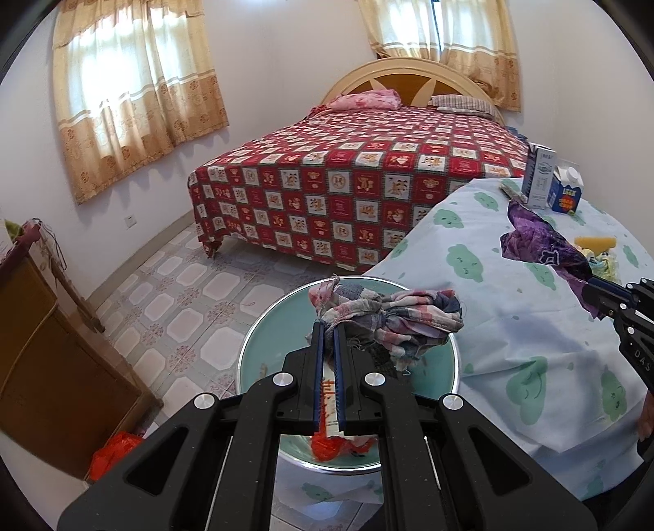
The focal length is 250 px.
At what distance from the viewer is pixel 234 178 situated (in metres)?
1.00

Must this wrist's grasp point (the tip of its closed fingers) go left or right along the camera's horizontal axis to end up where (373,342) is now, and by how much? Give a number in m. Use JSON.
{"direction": "right", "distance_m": 0.027}

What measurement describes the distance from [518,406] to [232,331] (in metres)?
1.08

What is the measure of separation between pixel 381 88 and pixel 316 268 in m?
2.10

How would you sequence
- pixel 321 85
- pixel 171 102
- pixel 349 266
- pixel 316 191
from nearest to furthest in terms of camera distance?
1. pixel 316 191
2. pixel 349 266
3. pixel 171 102
4. pixel 321 85

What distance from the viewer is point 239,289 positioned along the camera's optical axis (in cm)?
125.1

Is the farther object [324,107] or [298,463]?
[324,107]

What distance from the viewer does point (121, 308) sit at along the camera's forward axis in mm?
1254

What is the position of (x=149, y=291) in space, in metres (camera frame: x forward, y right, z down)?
(1.350, -1.164, 0.148)

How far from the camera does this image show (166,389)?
81.7cm

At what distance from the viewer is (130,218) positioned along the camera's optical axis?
4.831ft

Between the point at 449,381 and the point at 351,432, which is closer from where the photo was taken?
the point at 351,432

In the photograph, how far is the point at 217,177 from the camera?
1.04 metres

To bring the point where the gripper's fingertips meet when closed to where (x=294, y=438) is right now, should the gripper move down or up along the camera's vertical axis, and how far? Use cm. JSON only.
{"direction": "down", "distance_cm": 16.4}

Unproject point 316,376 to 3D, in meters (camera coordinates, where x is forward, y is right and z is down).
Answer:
(0.081, -0.004, 0.037)

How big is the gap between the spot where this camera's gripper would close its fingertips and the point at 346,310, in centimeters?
1.7

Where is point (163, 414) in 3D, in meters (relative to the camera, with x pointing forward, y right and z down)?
(0.724, -0.656, 0.582)

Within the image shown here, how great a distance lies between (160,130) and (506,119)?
3.09 meters

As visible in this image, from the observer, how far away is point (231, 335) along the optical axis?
3.351ft

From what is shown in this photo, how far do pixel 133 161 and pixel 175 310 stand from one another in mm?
1172

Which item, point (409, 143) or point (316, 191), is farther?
point (316, 191)

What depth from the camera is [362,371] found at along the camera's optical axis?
84 millimetres

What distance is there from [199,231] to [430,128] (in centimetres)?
137.6

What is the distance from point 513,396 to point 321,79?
10.150 feet

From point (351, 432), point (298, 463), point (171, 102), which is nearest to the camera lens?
point (351, 432)

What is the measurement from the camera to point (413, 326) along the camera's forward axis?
0.461 ft

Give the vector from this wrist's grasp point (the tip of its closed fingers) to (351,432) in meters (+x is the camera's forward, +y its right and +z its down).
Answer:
(-0.067, 0.007, 0.014)
